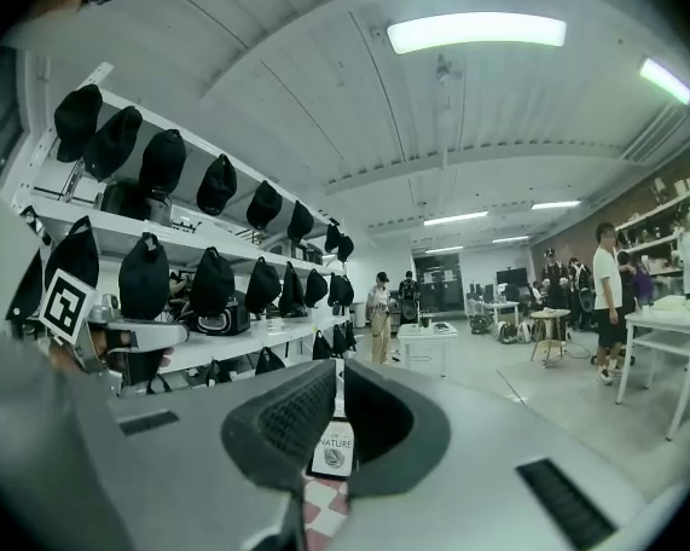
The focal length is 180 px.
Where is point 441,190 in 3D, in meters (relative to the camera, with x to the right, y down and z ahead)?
(1.644, -1.436, 2.715)

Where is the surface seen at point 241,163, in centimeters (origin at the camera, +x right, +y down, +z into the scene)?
(-49.9, -54.0, 71.9)

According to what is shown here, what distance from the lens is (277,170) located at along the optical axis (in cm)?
211.2

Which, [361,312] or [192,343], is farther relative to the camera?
[361,312]

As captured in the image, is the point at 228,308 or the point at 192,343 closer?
the point at 192,343

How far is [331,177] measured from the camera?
239.4 cm

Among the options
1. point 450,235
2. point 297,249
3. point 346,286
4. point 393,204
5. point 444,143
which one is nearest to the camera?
point 297,249

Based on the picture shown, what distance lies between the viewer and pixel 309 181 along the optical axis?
243.1cm

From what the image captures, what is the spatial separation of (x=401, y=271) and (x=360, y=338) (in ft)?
6.77

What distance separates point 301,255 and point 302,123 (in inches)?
53.91

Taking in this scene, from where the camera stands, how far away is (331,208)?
316.1 cm

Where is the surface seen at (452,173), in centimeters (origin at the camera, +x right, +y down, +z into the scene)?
(159.2, -149.6, 225.3)

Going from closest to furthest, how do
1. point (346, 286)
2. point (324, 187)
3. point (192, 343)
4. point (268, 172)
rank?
1. point (192, 343)
2. point (346, 286)
3. point (268, 172)
4. point (324, 187)

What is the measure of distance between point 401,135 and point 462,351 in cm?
353.8

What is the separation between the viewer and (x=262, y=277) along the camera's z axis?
731 mm

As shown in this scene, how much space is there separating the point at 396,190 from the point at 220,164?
2773 millimetres

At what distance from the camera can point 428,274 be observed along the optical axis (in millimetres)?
4652

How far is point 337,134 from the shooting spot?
5.427 ft

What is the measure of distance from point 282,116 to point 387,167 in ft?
4.69

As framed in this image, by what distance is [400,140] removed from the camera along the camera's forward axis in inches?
68.72

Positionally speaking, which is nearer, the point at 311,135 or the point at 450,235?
the point at 311,135

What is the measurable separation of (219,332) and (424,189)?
3.27 meters

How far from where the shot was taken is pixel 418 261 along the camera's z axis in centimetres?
475.8
